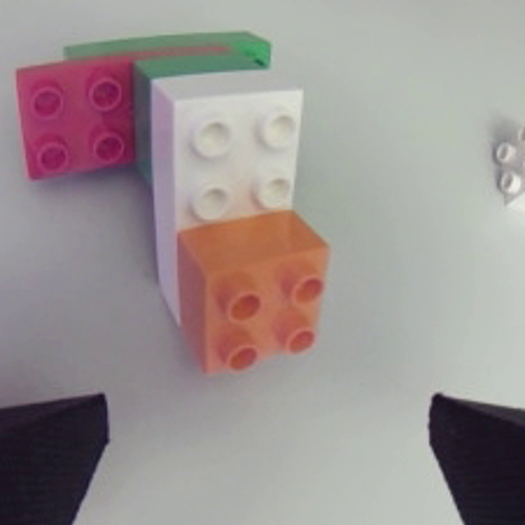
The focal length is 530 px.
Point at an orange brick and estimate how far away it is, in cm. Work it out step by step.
Location: (253, 260)
Opposite edges: (242, 217), (267, 355)
Apparent span = √((267 − 242)² + (355 − 217)²) = 140 px
True span ≈ 3.3 cm
Depth = focal length × true span ÷ apparent span = 530 × 3.3 ÷ 140 = 12.5 cm
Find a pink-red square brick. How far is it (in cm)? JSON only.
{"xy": [75, 110], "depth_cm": 12.9}
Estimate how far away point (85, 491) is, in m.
0.10
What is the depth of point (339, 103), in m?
0.21
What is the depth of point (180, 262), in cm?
12.3
